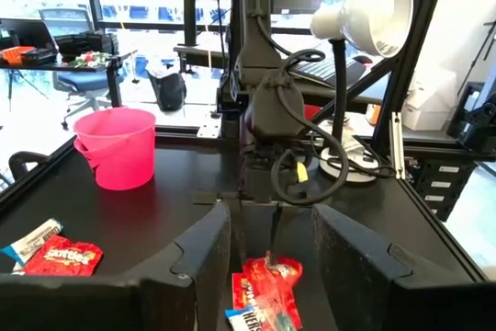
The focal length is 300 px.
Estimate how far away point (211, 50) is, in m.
1.055
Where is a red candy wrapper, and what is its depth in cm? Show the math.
Pixel: (63, 257)
Edge pixels: (34, 254), (101, 257)
Size in the image = sqrt((101 - 34)^2 + (257 - 254)^2) = 67 px
Actual size: about 8.4 cm
Depth = focal length * actual size / size in the image = 300 * 8.4 / 67 = 37.6 cm
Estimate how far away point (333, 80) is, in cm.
98.2
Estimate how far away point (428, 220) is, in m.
0.506
